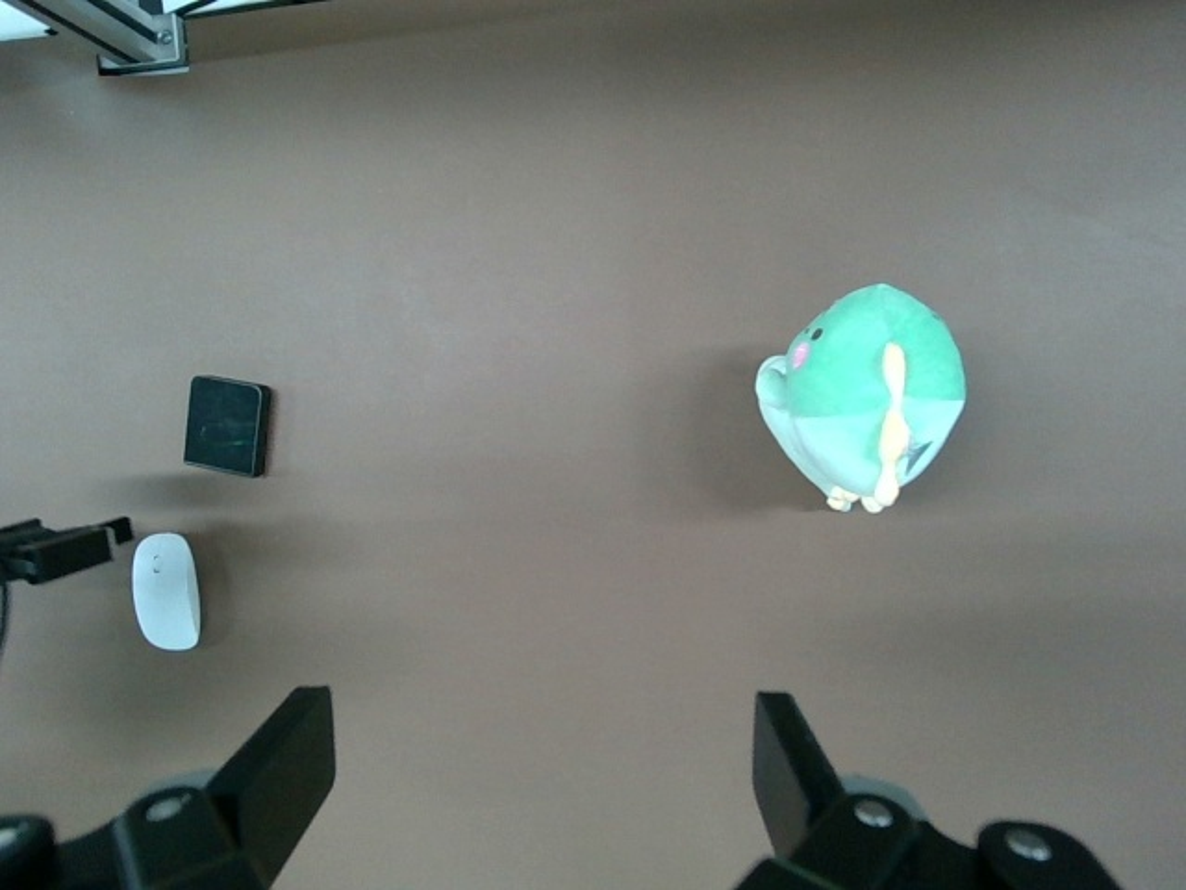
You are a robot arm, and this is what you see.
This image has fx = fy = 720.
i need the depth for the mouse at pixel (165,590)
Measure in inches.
26.3 in
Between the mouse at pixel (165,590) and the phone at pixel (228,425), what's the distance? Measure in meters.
0.169 m
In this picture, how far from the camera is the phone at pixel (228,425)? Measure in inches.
25.8 in
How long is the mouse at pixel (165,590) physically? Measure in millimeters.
114 mm
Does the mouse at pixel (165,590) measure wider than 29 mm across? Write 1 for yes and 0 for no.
1
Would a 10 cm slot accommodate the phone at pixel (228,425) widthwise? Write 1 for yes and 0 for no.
1
